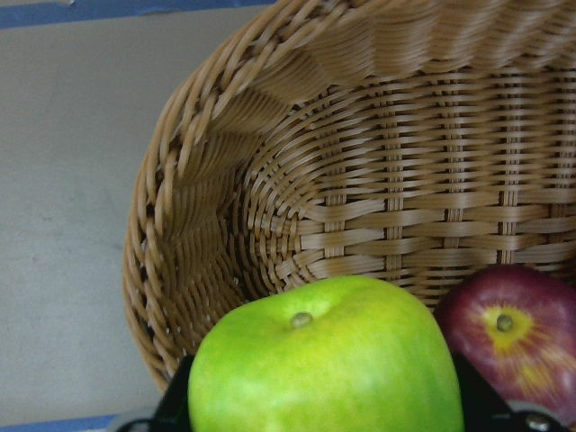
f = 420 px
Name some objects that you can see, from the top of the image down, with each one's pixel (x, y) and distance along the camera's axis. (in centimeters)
1. wicker basket: [418, 146], 22.1 cm
2. red apple: [516, 325], 18.8 cm

